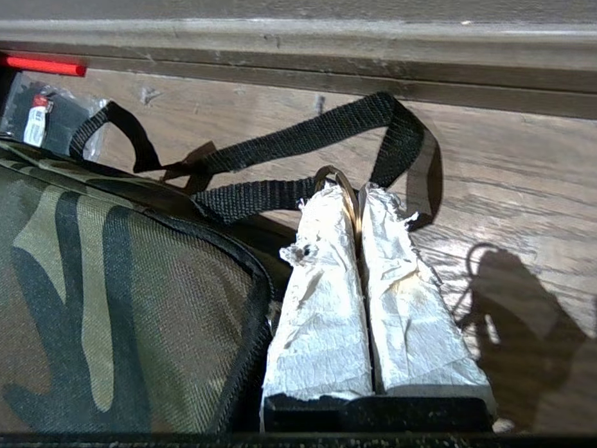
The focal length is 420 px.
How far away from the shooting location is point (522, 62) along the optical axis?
0.217 meters

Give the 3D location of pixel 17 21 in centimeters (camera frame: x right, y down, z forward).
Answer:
(-31.2, -22.5, 47.1)

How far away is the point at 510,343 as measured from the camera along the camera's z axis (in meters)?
0.249

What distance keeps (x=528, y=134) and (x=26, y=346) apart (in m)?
0.303

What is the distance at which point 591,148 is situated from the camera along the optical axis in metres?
0.239

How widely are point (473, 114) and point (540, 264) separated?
0.109 meters

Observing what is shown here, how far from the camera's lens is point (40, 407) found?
7.12 inches

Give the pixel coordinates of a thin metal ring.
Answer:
(333, 169)

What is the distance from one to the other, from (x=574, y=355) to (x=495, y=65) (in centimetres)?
17.3

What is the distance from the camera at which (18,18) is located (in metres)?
0.460

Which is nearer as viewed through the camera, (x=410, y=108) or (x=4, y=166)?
(x=4, y=166)

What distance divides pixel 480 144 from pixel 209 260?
0.682 feet

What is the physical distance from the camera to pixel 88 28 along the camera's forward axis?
406mm

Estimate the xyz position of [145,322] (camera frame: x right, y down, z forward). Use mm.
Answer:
(-58, 37, 160)

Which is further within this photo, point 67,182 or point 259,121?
point 259,121

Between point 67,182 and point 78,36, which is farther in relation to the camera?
point 78,36

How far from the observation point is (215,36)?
32.3 cm

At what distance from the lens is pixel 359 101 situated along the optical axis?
0.988ft

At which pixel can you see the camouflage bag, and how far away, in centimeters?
(65, 280), 18.9 centimeters
